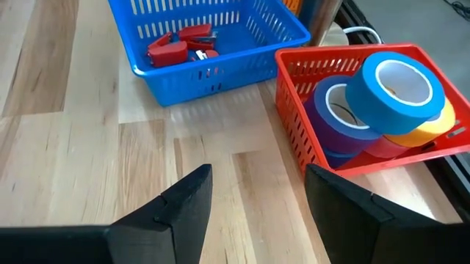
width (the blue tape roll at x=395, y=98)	5.5 cm
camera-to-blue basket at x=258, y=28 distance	27.0 cm
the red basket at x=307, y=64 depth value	21.3 cm
